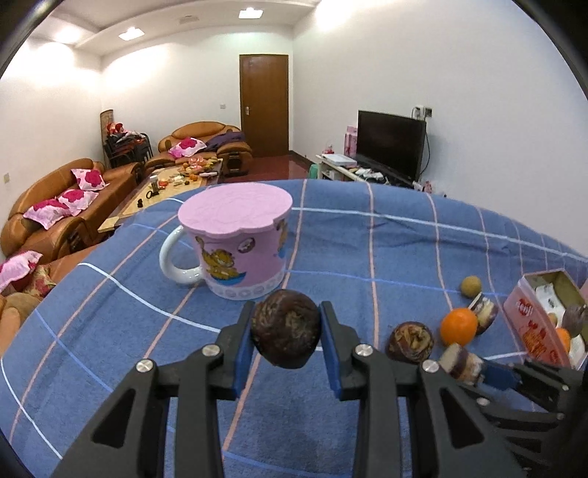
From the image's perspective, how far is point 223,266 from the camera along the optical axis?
178mm

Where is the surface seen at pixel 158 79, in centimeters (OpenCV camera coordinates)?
(-222.5, -297.5, 255.0)

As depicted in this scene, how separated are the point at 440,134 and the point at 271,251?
1.616m

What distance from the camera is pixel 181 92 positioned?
2851 millimetres

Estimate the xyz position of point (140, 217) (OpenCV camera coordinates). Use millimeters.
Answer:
(-213, -49, 276)

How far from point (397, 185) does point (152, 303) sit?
1.580 metres

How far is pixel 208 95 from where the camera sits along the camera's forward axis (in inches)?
119.90

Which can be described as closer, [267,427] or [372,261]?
[267,427]

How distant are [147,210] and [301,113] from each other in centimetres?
383.6

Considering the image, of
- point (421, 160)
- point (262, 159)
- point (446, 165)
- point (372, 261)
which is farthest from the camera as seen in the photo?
point (262, 159)

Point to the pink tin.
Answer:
(529, 324)

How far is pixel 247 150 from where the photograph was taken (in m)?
2.883

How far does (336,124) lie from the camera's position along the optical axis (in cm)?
241.2

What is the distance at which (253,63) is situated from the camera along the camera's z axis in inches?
115.08

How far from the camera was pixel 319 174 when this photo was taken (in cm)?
230.2

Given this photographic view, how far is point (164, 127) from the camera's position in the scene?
308.0 cm

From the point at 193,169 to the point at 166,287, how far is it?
1761mm

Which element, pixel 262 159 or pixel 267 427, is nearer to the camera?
pixel 267 427
